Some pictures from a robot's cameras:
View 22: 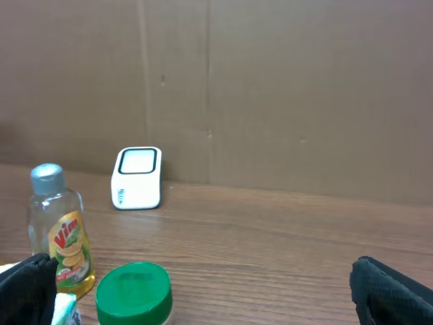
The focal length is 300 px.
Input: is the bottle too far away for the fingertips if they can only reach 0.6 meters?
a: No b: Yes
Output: a: No
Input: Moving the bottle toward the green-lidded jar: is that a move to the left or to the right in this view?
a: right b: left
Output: a: right
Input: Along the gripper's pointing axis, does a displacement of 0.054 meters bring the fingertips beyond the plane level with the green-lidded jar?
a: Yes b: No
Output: b: No
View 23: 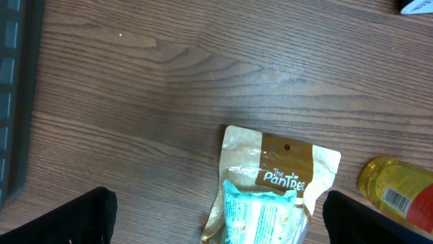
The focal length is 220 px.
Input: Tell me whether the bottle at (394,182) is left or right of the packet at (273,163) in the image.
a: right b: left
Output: a: right
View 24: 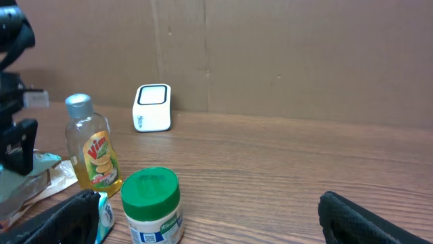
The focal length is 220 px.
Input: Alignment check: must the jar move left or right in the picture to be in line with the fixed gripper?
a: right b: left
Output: a: right
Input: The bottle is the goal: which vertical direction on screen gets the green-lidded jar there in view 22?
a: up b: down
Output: a: up
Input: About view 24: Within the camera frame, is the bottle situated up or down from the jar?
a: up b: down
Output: a: up
